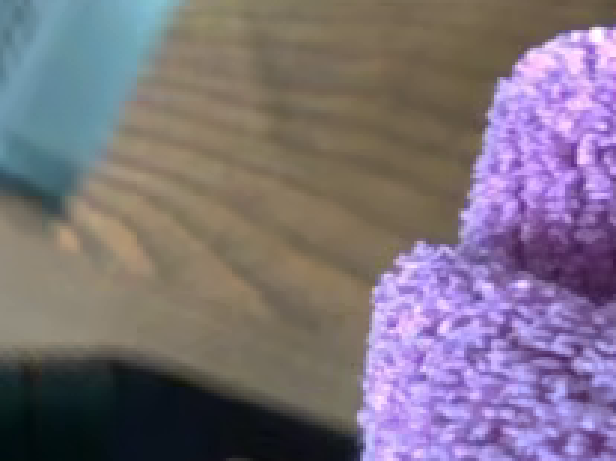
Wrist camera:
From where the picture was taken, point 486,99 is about 25 cm away.
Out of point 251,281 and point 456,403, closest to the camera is point 456,403.
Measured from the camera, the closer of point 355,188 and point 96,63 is point 96,63.
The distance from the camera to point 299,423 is 14 cm.
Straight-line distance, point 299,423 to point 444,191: 12 cm.
